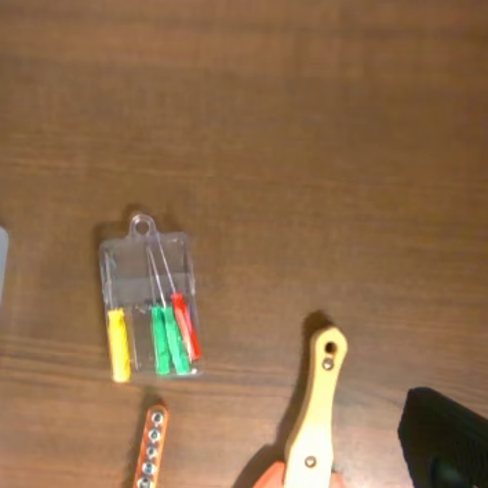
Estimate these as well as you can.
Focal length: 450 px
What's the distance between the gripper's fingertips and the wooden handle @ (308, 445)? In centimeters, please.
29.2 cm

